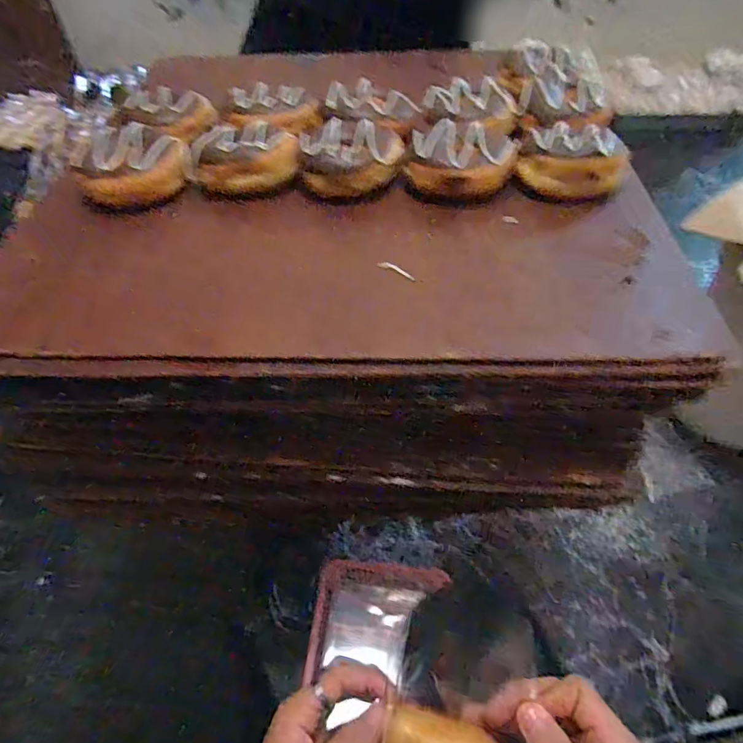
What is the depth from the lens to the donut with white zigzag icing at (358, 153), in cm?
46.1
